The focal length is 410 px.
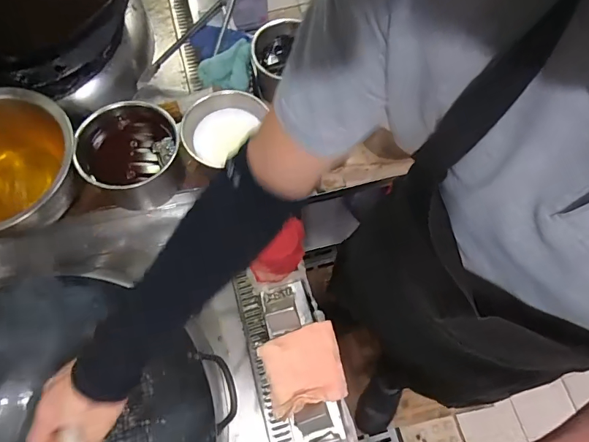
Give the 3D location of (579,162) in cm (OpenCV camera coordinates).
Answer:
(16.1, -3.3, 23.4)

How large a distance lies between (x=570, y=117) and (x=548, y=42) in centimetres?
4.2

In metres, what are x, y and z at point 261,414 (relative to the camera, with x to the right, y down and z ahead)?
(-0.058, 0.341, 0.735)

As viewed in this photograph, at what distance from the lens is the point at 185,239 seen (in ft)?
1.475

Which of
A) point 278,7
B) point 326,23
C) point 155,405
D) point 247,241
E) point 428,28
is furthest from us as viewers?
point 278,7

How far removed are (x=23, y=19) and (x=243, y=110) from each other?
0.603m

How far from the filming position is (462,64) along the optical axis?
244 millimetres

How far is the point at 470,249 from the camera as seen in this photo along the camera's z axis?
36.2cm

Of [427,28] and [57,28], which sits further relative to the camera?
[57,28]

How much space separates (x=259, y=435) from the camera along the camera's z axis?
0.725m

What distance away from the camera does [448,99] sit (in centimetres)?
26.5

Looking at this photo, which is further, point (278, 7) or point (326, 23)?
point (278, 7)

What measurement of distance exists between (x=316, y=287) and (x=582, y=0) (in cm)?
130.3

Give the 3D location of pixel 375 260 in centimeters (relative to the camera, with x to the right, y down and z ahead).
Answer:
(15.1, 7.4, 78.1)

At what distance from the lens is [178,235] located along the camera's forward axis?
0.447 metres

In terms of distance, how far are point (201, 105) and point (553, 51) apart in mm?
652

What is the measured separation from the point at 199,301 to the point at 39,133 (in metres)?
0.515

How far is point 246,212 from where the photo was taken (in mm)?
451

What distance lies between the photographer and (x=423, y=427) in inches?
54.45

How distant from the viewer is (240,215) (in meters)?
0.450

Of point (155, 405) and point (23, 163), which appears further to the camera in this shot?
point (23, 163)

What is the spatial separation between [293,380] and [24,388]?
396 millimetres

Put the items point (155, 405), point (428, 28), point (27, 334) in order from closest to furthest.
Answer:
point (428, 28)
point (27, 334)
point (155, 405)
